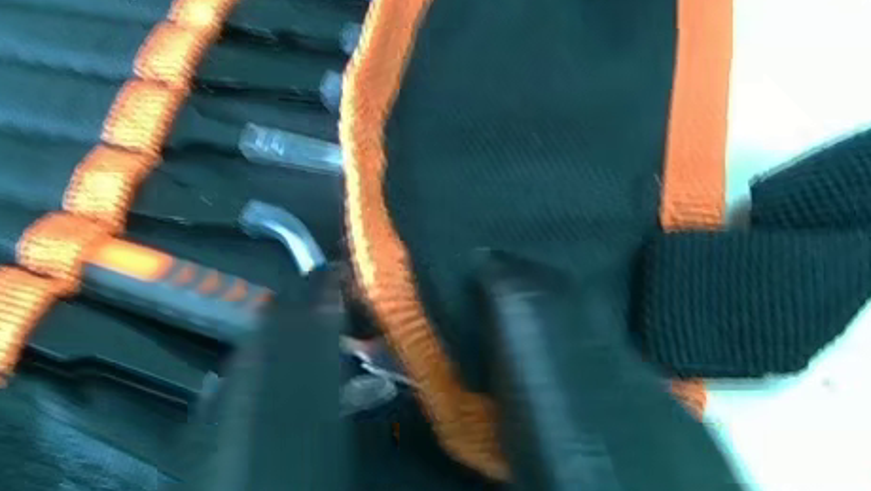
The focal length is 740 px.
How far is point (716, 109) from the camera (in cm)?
11.7
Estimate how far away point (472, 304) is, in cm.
9.1
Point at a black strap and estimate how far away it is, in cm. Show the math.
Location: (737, 304)
Edges: (753, 184), (837, 335)
Apparent span = √((837 - 753)² + (335 - 184)²) = 173 px
True span ≈ 2.2 cm
Distance = focal length × true span / apparent span = 740 × 2.2 / 173 = 9.4 cm
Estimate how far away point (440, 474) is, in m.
0.084
